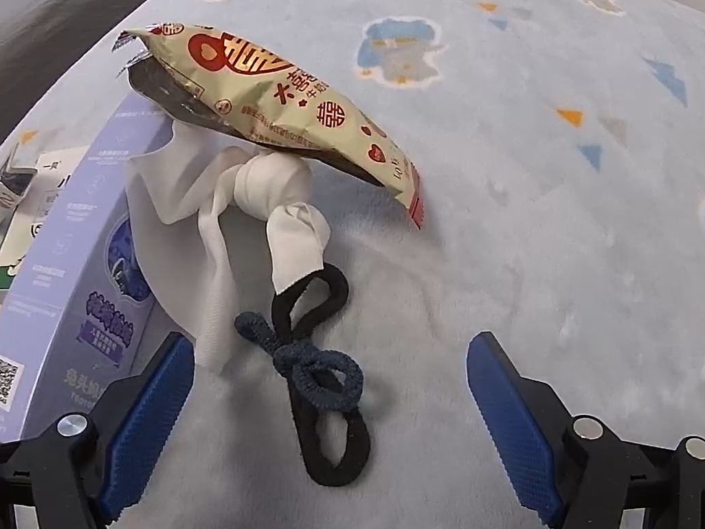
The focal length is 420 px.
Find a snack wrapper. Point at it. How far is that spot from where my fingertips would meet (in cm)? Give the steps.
Where the fingertips would meet: at (334, 356), depth ≈ 12.9 cm
Snack wrapper: at (215, 79), depth ≈ 13.2 cm
Forward = object depth - fingertip depth = 13.2 - 12.9 = 0.3 cm
Right of the fingertips ≈ -4.0 cm
Down from the fingertips ≈ -9.1 cm
Total distance = √(forward² + right² + down²) = √(0.3² + (-4.0)² + (-9.1)²) = 9.9 cm
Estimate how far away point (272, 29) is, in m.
0.27
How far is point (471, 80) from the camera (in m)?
0.21
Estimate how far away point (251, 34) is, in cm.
26.7
